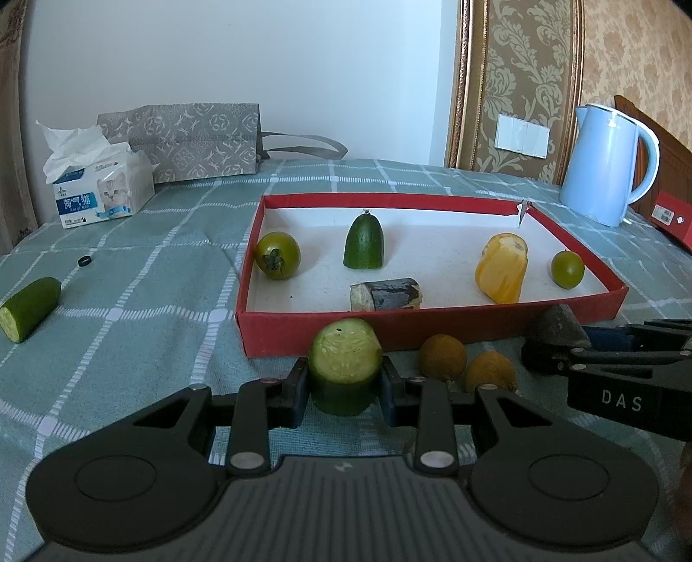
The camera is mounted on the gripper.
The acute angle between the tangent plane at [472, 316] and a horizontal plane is 87 degrees.
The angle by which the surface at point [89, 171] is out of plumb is 34 degrees.
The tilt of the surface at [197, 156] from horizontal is 64 degrees.
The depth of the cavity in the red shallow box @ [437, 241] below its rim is 3.2 cm.
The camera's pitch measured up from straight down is 57 degrees.
